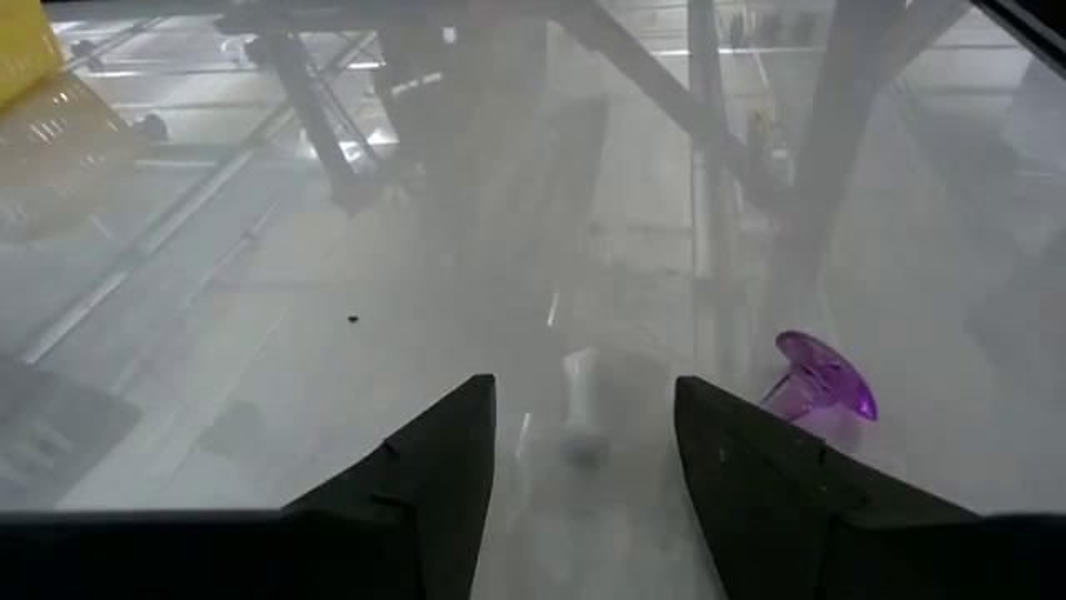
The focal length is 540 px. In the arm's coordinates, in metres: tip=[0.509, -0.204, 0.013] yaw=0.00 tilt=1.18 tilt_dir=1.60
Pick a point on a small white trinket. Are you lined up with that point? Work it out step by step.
Small white trinket: at (582, 400)
Where the gripper would land, going straight down: (587, 423)
Gap right in the image ≈ -0.001 m
Gap up in the image ≈ 0.006 m
Image right, in the arm's axes = (cos(yaw), sin(yaw)) = (cos(0.00), sin(0.00)) = (1.000, 0.000)
Image up, in the arm's axes = (-sin(yaw), cos(yaw)) = (0.000, 1.000)
Move = gap right × image right + gap up × image up = -0.001 × (1.000, 0.000) + 0.006 × (0.000, 1.000) = (-0.001, 0.006) m
Goal = tip + move = (0.509, -0.204) + (-0.001, 0.006) = (0.508, -0.198) m
Distance to move = √((-0.001)² + 0.006²) = 0.006 m
Lined up (within 0.02 m)? 0.006 < 0.02, so yes
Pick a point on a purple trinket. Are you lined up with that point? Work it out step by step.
Purple trinket: at (823, 375)
Where the gripper would land, going straight down: (587, 423)
Gap right in the image ≈ 0.049 m
Gap up in the image ≈ 0.005 m
Image right, in the arm's axes = (cos(yaw), sin(yaw)) = (cos(0.00), sin(0.00)) = (1.000, 0.000)
Image up, in the arm's axes = (-sin(yaw), cos(yaw)) = (0.000, 1.000)
Move = gap right × image right + gap up × image up = 0.049 × (1.000, 0.000) + 0.005 × (0.000, 1.000) = (0.049, 0.005) m
Goal = tip + move = (0.509, -0.204) + (0.049, 0.005) = (0.558, -0.199) m
Distance to move = √(0.049² + 0.005²) = 0.049 m
Lined up (within 0.02 m)? 0.049 ≥ 0.02, so no
